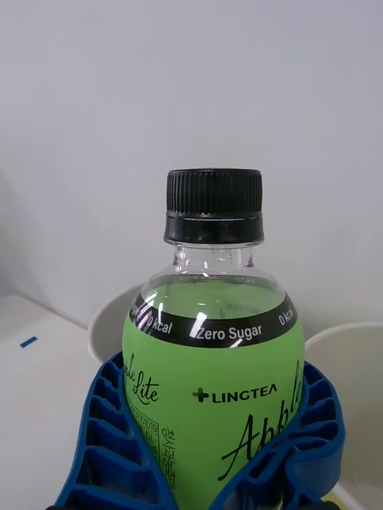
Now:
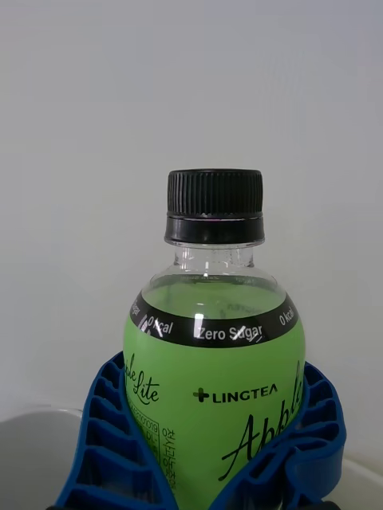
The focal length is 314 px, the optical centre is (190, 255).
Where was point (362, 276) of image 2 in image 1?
out of view
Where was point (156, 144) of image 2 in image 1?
out of view
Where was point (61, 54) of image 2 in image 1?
out of view
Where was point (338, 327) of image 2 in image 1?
out of view
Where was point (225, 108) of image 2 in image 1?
out of view
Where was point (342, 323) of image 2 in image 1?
out of view
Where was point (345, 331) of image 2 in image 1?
out of view
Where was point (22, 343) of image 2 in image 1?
hidden
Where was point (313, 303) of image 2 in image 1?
out of view
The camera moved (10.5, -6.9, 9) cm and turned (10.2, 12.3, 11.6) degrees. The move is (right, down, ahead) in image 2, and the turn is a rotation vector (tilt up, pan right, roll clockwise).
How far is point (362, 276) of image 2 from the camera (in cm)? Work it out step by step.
Match in image 1: out of view, so can't triangulate
Depth by eye ≈ 21.1 cm
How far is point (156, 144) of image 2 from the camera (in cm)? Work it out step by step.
Match in image 1: out of view, so can't triangulate
Depth by eye ≈ 22.7 cm
